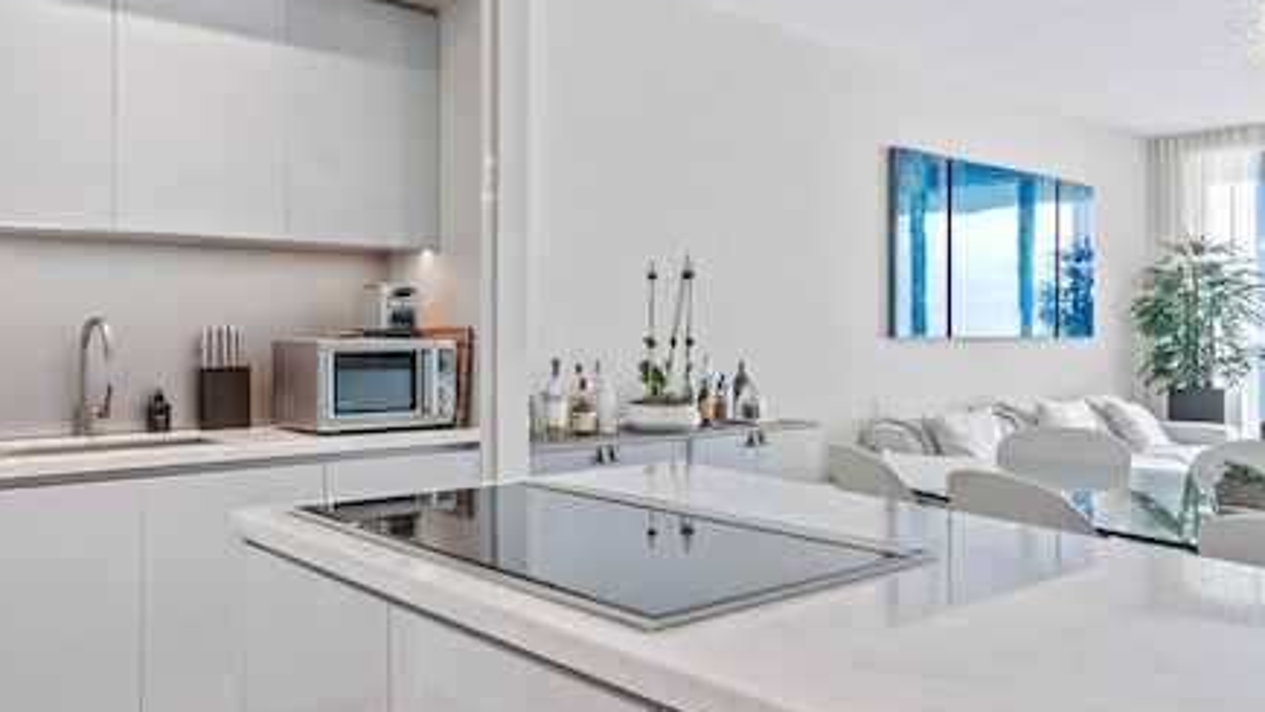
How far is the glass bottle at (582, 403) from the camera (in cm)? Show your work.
Edge pixels: (579, 362), (583, 435)
Actual size ≈ 29.2 cm
Apparent size = √((583 − 579)² + (435 − 362)²) = 73 px
Focal length ≈ 990 px
Distance = focal length × actual size ÷ apparent size = 990 × 29.2 ÷ 73 = 396.0 cm
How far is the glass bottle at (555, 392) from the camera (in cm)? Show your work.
Edge pixels: (551, 358), (557, 436)
Actual size ≈ 30.2 cm
Apparent size = √((557 − 551)² + (436 − 358)²) = 78 px
Distance = focal length × actual size ÷ apparent size = 990 × 30.2 ÷ 78 = 383.3 cm
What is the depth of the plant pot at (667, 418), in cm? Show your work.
Edge pixels: (623, 416), (702, 418)
Actual size ≈ 31.4 cm
Apparent size = √((702 − 623)² + (418 − 416)²) = 79 px
Distance = focal length × actual size ÷ apparent size = 990 × 31.4 ÷ 79 = 393.5 cm
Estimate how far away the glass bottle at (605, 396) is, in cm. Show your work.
Edge pixels: (601, 359), (600, 434)
Actual size ≈ 30.7 cm
Apparent size = √((601 − 600)² + (434 − 359)²) = 75 px
Distance = focal length × actual size ÷ apparent size = 990 × 30.7 ÷ 75 = 405.2 cm
